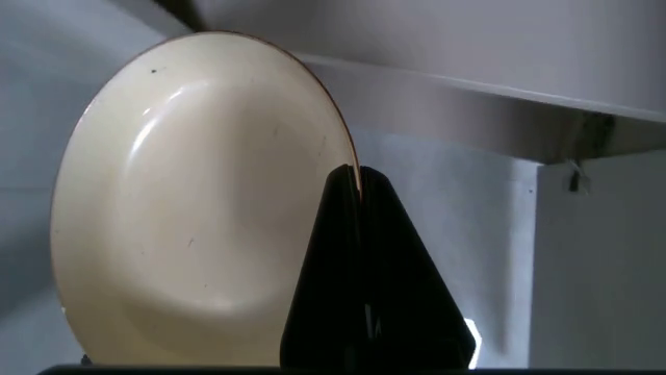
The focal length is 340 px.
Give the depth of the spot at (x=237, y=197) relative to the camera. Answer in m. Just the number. 0.178
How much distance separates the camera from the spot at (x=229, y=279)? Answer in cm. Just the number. 17.8
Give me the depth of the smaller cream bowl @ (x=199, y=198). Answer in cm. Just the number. 18.2
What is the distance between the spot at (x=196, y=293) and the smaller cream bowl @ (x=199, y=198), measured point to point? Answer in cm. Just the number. 5.0
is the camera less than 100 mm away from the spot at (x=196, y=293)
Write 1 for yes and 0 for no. 0
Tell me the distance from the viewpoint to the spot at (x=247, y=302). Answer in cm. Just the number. 17.5
